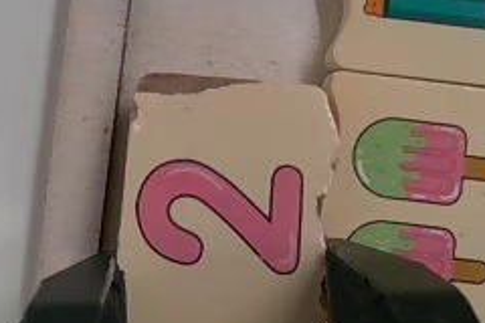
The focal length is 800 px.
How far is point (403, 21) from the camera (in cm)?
10.8
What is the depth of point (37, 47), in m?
0.111
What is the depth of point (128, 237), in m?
0.097
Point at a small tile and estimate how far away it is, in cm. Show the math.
Position in the image: (227, 170)
Edge pixels: (123, 206), (319, 221)
Span in the image = √((319 - 123)² + (221 - 206)²) = 197 px
Actual span ≈ 2.4 cm
Distance = focal length · actual span / span in the image = 800 · 2.4 / 197 = 9.7 cm
